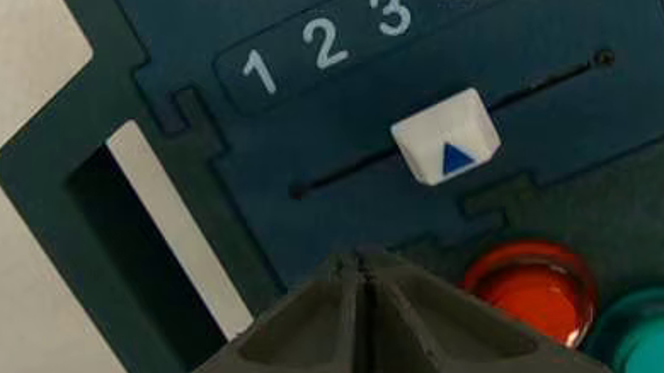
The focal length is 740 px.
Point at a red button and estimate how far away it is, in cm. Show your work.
Pixel: (532, 292)
Opposite edges: (486, 254), (594, 312)
Size in the image = sqrt((594 - 486)^2 + (312 - 254)^2) = 123 px
Physical size ≈ 2.8 cm
Distance from the camera = focal length * physical size / size in the image = 740 * 2.8 / 123 = 16.8 cm
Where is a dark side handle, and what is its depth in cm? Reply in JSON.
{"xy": [157, 249], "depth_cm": 19.5}
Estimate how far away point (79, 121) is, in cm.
16.2
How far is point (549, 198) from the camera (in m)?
0.163
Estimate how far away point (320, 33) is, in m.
0.152
